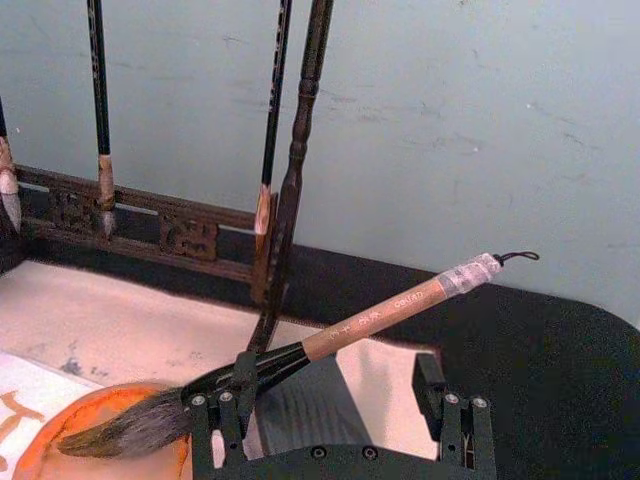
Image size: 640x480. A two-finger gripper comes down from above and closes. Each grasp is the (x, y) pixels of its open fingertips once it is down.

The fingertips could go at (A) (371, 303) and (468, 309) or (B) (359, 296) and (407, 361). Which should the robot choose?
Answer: B

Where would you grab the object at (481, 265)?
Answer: [[352, 310], [375, 365]]

